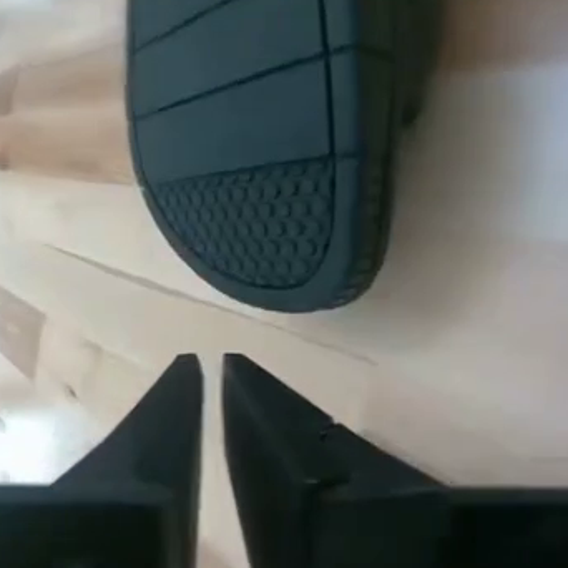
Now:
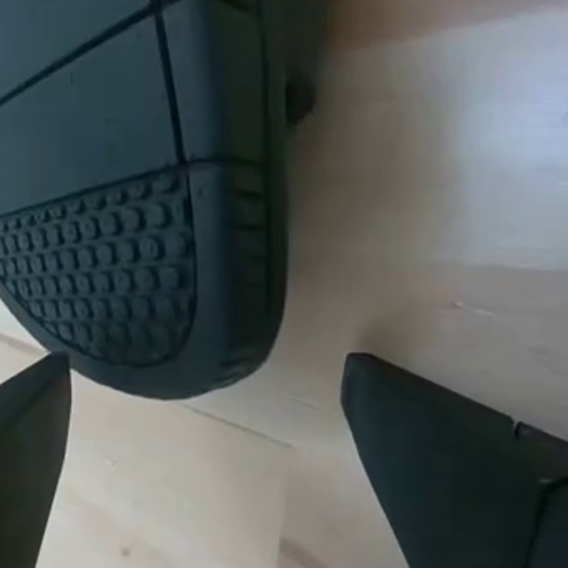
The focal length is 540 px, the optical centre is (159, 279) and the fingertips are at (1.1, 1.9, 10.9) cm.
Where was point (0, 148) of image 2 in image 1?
[185, 133]
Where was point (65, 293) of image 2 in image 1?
[227, 236]
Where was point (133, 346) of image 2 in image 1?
[276, 274]
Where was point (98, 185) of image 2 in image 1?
[267, 163]
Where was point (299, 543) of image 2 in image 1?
[377, 430]
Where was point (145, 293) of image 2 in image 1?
[291, 237]
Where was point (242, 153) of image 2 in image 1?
[373, 152]
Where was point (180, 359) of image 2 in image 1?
[310, 283]
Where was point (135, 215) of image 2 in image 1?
[292, 186]
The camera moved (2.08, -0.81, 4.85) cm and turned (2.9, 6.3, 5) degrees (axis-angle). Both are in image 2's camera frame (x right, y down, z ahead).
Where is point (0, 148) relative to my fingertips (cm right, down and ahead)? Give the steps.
In image 1: (185, 133)
Lens distortion: small
Without the rotation = (185, 133) rotated by (-2.9, -6.3, -5) degrees = (114, 163)
Parallax in x = 114 - 0 = 114 px
Pixels from centre = 114 - 159 = -45 px
Depth = (focal length * move right - pixels from centre * move ahead) / parallax = (540 * 2.08 - (-45) * 4.85) / 114 = (1123.2 - (-218.25)) / 114 = 1341.45 / 114 = 11.8 cm
Right of the camera = (x - centre x) * depth / focal length = (0 - 159) * 11.8 / 540 = -3.5 cm
Down from the camera = (y - centre y) * depth / focal length = (148 - 279) * 11.8 / 540 = -2.9 cm
From the fingertips = (right, down, depth) - fingertips = (-3.5, -2.9, 11.8) - (1.1, 1.9, 10.9) = (-4.6, -4.8, 0.9) cm
Between the fingers? no
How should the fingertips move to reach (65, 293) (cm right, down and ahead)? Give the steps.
In image 1: (227, 236)
Lens distortion: small
Without the rotation = (227, 236) rotated by (-2.9, -6.3, -5) degrees = (164, 261)
Parallax in x = 164 - 65 = 99 px
Pixels from centre = 164 - 159 = 5 px
Depth = (focal length * move right - pixels from centre * move ahead) / parallax = (540 * 2.08 - 5 * 4.85) / 99 = (1123.2 - 24.25) / 99 = 1098.95 / 99 = 11.1 cm
Right of the camera = (x - centre x) * depth / focal length = (65 - 159) * 11.1 / 540 = -1.9 cm
Down from the camera = (y - centre y) * depth / focal length = (293 - 279) * 11.1 / 540 = 0.3 cm
From the fingertips = (right, down, depth) - fingertips = (-1.9, 0.3, 11.1) - (1.1, 1.9, 10.9) = (-3.0, -1.6, 0.2) cm
Between the fingers? maybe
